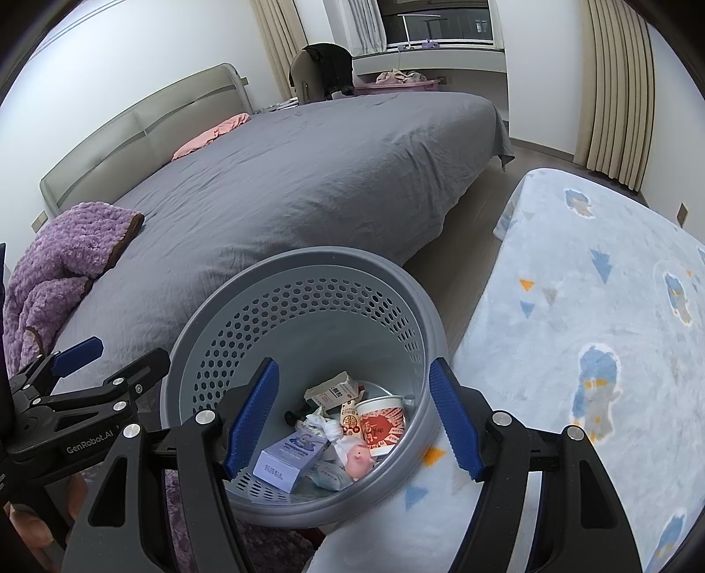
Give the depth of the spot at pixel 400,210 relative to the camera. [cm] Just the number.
53.7

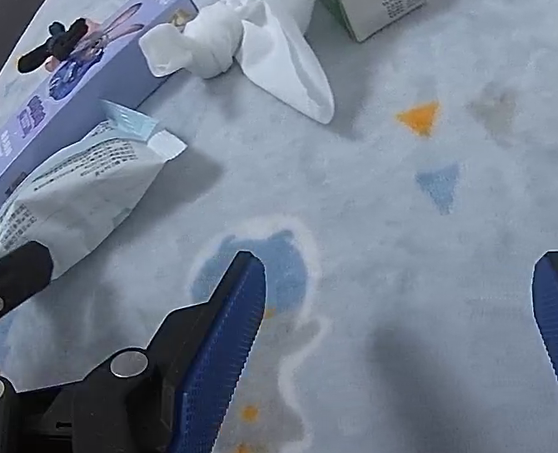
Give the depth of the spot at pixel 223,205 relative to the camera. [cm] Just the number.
19.7

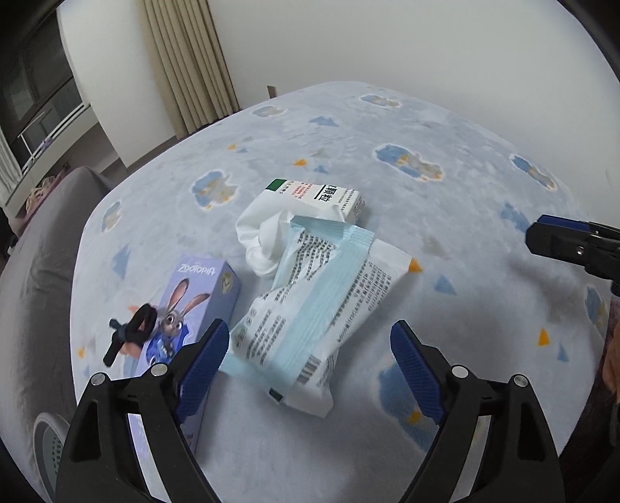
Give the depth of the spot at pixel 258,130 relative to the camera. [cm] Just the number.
33.7

